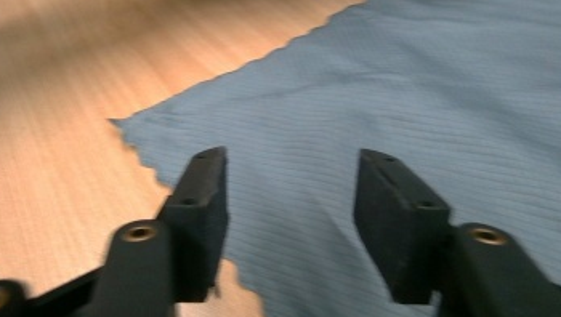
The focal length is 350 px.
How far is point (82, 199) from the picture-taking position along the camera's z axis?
0.450 feet

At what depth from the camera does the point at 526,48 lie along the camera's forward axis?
0.17m

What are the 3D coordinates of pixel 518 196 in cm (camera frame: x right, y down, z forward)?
(8.2, 1.3, 12.3)

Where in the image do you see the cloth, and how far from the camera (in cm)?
(444, 93), 15.3 cm

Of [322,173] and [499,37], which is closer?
[322,173]

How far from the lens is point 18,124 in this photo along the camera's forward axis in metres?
0.17

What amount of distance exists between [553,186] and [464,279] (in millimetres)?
88

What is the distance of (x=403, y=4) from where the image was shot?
193 mm

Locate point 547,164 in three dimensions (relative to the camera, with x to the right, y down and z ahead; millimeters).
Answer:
(96, 2, 129)

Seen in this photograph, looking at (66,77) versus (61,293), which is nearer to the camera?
(61,293)

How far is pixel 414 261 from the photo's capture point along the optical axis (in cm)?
7.3

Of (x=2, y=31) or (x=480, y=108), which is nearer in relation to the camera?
(x=480, y=108)

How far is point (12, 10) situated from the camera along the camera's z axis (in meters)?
0.23

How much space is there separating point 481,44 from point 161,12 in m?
0.18

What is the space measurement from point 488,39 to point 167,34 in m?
0.17

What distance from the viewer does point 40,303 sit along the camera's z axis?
2.31 inches

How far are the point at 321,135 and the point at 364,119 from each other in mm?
20

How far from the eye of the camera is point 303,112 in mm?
153
